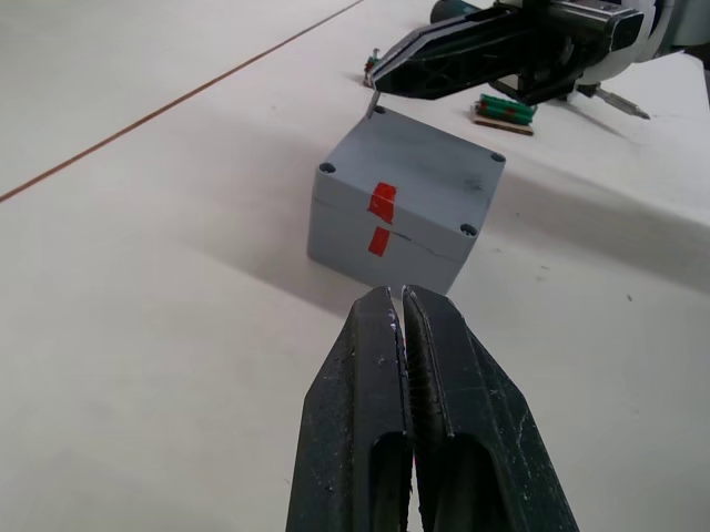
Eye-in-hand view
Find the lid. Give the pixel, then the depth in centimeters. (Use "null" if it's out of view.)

x=417, y=165, 20.5 cm

